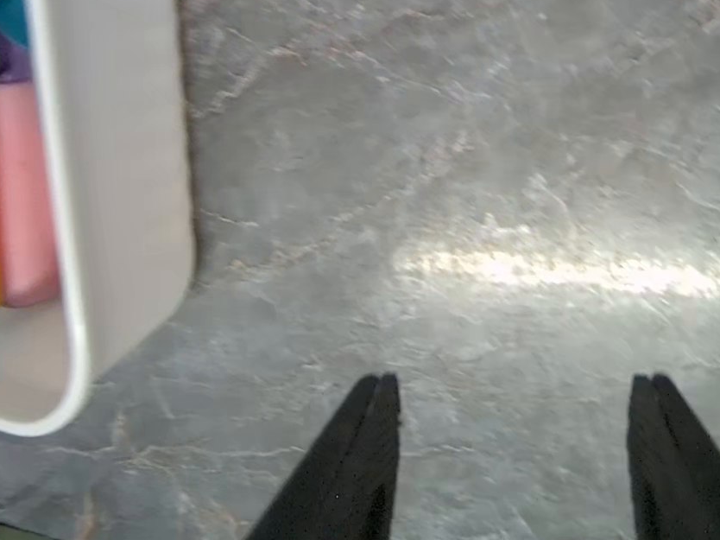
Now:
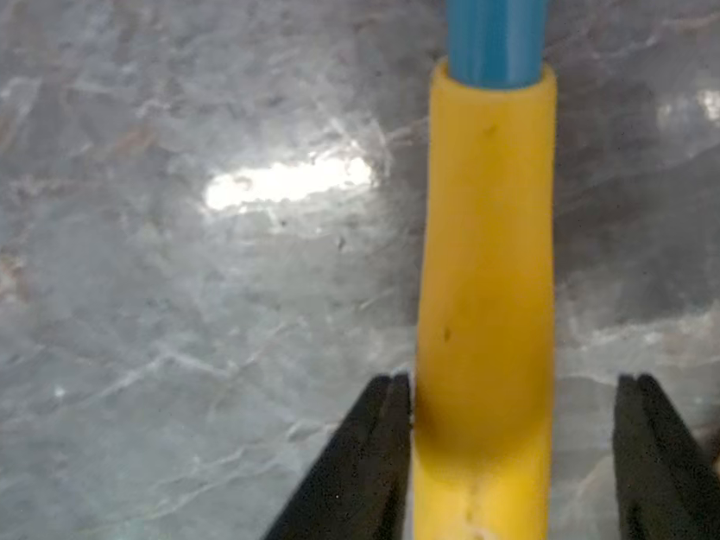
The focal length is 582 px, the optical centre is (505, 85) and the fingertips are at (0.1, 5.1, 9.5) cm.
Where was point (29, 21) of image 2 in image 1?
[640, 118]
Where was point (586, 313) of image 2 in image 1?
out of view
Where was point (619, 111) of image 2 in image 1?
out of view
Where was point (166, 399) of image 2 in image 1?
[623, 323]
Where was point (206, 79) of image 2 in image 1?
[711, 157]
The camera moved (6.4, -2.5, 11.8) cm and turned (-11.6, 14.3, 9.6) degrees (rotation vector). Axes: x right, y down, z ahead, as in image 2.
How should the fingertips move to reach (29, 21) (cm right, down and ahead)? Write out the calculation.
Match in image 1: (640, 118)
Lens distortion: small
Corrected for the turn = (640, 118) rotated by (11.6, -14.3, -9.6) degrees = (487, -11)
Parallax in x = 487 − 29 = 458 px
Pixels from centre = 487 − 505 = -18 px
Depth = (focal length × move right − pixels from centre × move ahead) / parallax = (582 × 6.4 − (-18) × 11.8) / 458 = (3724.8 − (-212.4)) / 458 = 3937.2 / 458 = 8.6 cm
Right of the camera = (x − centre x) × depth / focal length = (29 − 505) × 8.6 / 582 = -7.0 cm
Down from the camera = (y − centre y) × depth / focal length = (21 − 85) × 8.6 / 582 = -0.9 cm
Offset = (right, down, depth) − fingertips = (-7.0, -0.9, 8.6) − (0.1, 5.1, 9.5) = (-7.1, -6.0, -0.9) cm
Is that point where the fingertips would close? no
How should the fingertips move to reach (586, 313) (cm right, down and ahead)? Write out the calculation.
Match in image 1: out of view, so can't triangulate
Estimated depth ≈ 10.8 cm
Right of the camera ≈ 1.5 cm
Down from the camera ≈ 3.9 cm
Offset = (right, down, depth) − fingertips = (1.5, 3.9, 10.8) − (0.1, 5.1, 9.5) = (1.4, -1.2, 1.3) cm
Is that point where the fingertips would close? no
